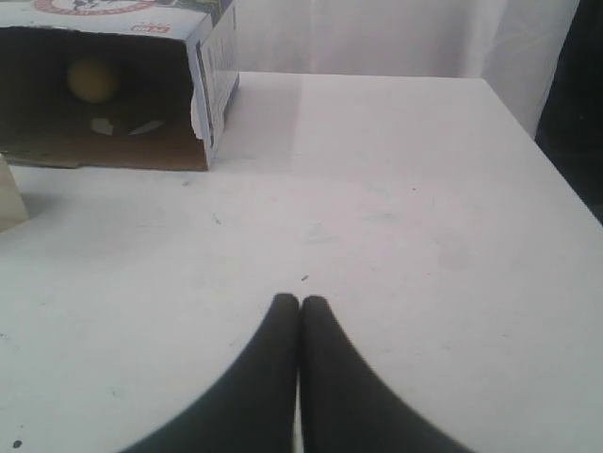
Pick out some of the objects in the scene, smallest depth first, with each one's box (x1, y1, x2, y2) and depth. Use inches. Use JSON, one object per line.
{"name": "round yellow object", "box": [67, 59, 120, 104], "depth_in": 22.4}
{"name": "open cardboard box", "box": [0, 0, 238, 170], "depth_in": 24.5}

